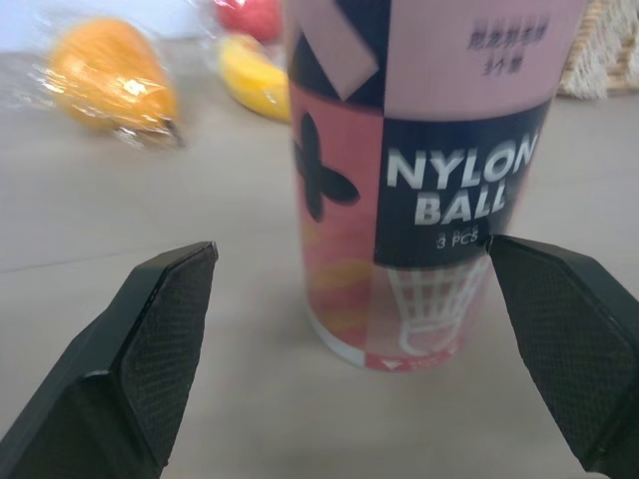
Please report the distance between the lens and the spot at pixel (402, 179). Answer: approximately 8 cm
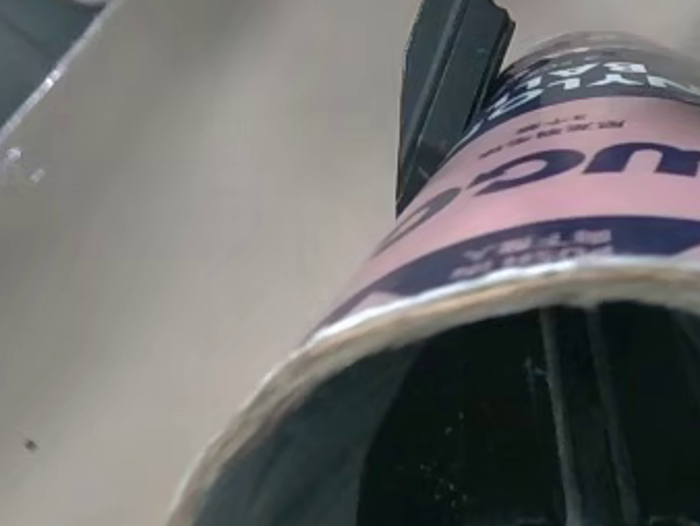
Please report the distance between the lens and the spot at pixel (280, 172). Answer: approximately 20 cm
